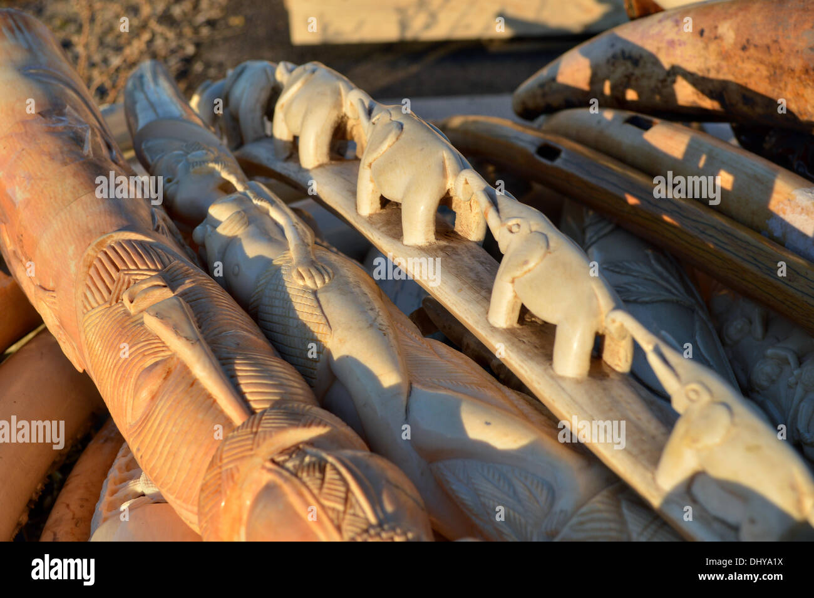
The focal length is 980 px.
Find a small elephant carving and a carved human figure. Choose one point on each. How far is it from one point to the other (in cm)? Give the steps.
Small elephant carving: pixel (550, 283), depth ~ 53.5 cm
Carved human figure: pixel (384, 367), depth ~ 57.1 cm
Gap in the image plane ~ 10.3 cm
Depth gap = 57.1 - 53.5 = 3.6 cm
Total distance = sqrt(gap in the image plane**2 + depth gap**2) = sqrt(10.3**2 + 3.6**2) = 10.9 cm
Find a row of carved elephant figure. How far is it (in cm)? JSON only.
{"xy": [420, 194], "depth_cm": 61.2}
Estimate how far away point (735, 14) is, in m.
0.73
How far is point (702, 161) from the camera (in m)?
0.71
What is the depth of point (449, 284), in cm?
59.8
